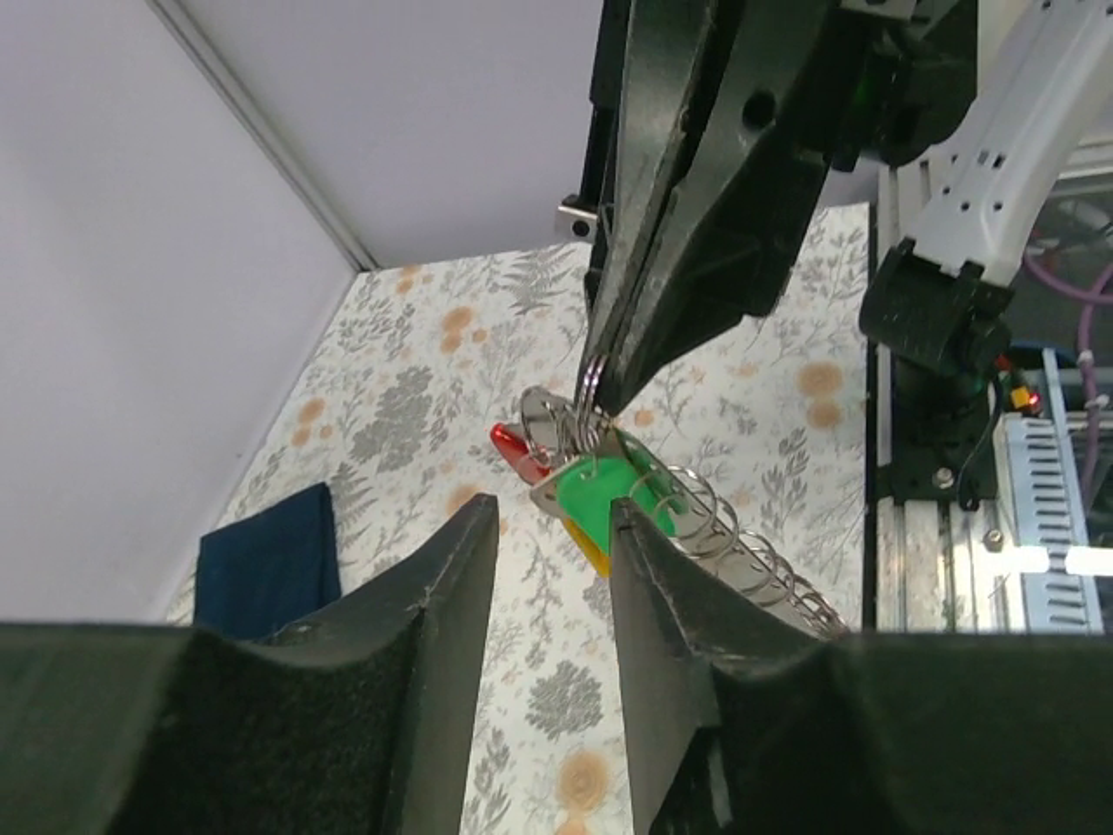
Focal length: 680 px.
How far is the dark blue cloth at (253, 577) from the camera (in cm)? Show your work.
Physical size ≈ 15.1 cm
Endpoints: (196, 604), (335, 540)
Size in pixels = √((335 - 196)² + (604 - 540)²) = 153 px
Depth = focal length × physical size / size in pixels = 680 × 15.1 / 153 = 67.1 cm
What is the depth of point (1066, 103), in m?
0.38
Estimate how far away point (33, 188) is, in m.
0.65
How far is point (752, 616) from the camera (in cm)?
8.4
